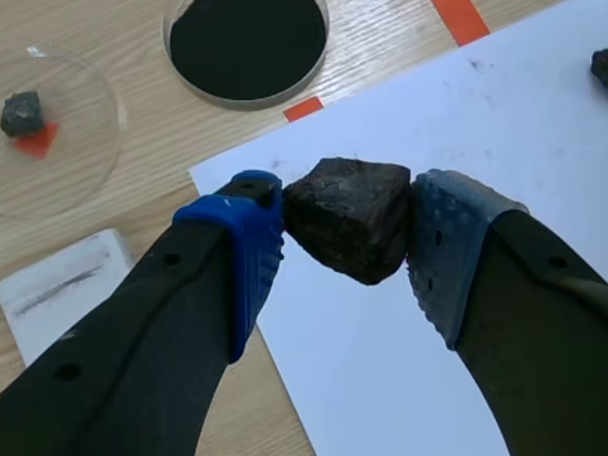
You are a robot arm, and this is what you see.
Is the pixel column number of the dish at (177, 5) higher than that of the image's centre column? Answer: no
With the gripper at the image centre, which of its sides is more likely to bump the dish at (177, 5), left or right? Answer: left
